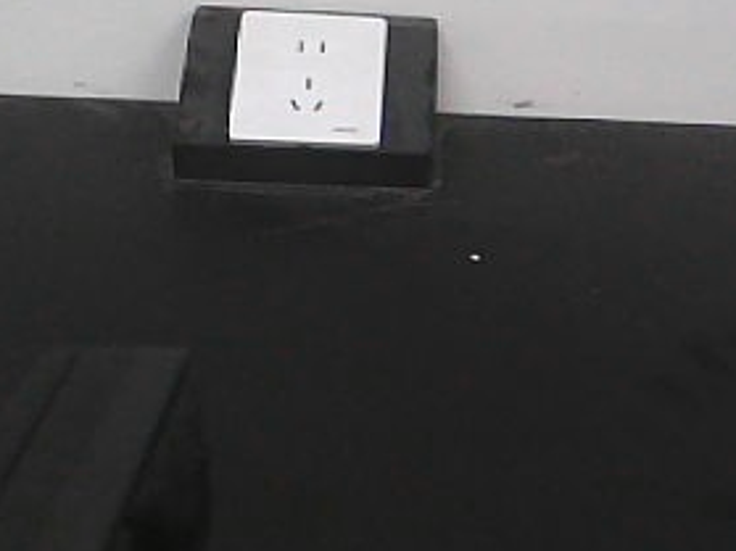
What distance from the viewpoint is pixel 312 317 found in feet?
2.163

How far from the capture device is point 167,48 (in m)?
0.808

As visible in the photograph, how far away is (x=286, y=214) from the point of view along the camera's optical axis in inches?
28.82

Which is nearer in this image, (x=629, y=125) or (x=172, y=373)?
(x=172, y=373)

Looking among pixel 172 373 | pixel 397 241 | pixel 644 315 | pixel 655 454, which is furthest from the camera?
pixel 397 241

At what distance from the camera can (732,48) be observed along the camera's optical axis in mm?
784

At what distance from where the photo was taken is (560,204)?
2.429 feet

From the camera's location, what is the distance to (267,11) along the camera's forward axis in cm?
77.4

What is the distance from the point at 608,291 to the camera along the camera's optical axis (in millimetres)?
676

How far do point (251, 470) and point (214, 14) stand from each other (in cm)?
31.4

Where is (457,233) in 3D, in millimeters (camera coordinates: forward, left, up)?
(717, -49, 23)

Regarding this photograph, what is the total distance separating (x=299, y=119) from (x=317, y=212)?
0.182 ft

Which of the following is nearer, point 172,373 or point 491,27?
point 172,373

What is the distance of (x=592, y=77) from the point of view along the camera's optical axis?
802mm

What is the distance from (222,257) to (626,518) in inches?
10.16

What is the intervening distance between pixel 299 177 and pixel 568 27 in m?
0.190

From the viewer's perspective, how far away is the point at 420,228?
0.721 metres

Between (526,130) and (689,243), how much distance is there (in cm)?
14.4

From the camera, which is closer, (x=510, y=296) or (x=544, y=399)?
(x=544, y=399)

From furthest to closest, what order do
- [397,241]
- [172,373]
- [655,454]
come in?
[397,241]
[655,454]
[172,373]

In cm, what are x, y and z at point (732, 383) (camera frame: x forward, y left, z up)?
(61.8, -17.2, -5.2)

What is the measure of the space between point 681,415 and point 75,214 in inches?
13.39

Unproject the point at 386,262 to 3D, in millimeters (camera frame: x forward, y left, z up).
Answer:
(697, -10, 7)
